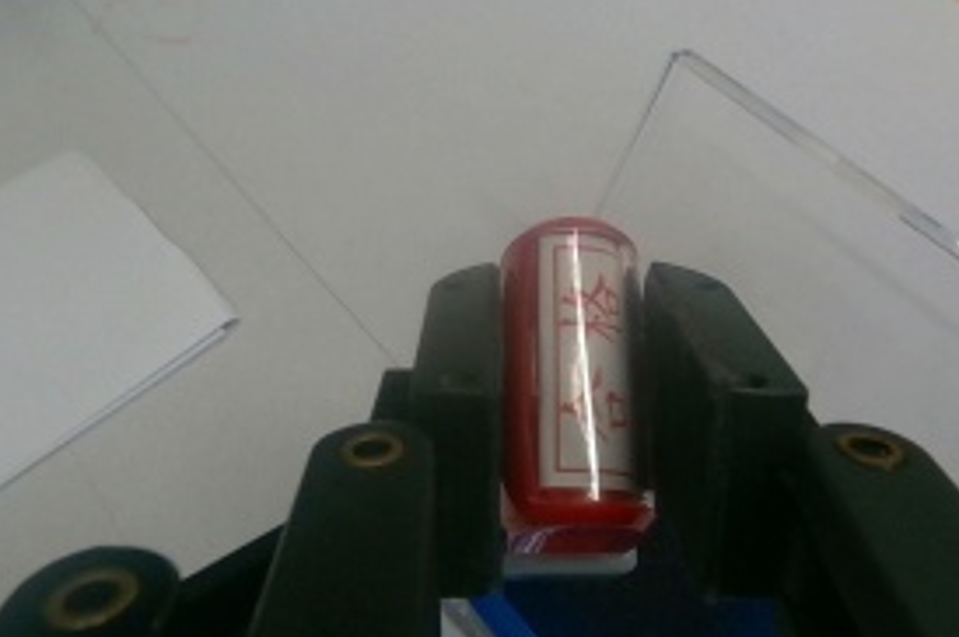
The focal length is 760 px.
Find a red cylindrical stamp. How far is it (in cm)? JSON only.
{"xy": [575, 495], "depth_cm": 8.5}
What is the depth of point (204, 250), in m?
0.264
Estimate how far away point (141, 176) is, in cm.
28.1
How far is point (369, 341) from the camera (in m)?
0.247
